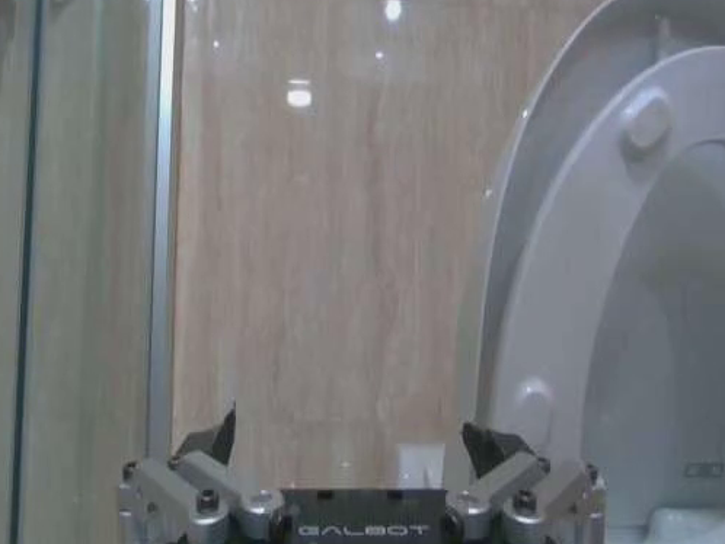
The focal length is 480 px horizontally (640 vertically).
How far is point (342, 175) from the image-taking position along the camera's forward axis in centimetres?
81.0

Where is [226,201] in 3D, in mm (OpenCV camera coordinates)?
(-230, -88, 775)

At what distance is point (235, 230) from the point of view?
76.9 centimetres

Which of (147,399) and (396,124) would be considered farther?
(396,124)

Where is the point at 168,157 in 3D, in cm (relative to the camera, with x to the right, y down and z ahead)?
(-31.2, -13.6, 73.5)

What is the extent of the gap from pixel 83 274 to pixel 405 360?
47.2 cm

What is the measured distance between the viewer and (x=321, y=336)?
758 millimetres

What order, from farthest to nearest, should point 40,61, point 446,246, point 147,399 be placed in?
1. point 446,246
2. point 147,399
3. point 40,61

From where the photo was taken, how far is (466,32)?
2.867 ft

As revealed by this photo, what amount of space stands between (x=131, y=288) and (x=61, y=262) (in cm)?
21.7

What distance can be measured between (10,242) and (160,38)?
48.1 centimetres

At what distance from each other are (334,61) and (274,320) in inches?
14.24

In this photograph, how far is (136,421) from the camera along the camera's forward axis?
0.649 meters

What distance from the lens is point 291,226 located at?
78.4cm

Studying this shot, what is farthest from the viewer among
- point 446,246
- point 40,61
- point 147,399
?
point 446,246

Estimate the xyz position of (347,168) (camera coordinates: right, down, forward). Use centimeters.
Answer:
(-3.1, -13.3, 81.3)

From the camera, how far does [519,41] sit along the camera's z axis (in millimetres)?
876

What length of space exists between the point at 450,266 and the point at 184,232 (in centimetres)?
44.1

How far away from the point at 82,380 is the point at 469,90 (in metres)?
0.695

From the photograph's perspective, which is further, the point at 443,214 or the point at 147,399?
the point at 443,214

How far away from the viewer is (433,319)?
78.4 cm

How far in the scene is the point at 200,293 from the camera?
0.742 metres

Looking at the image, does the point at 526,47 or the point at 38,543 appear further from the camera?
the point at 526,47
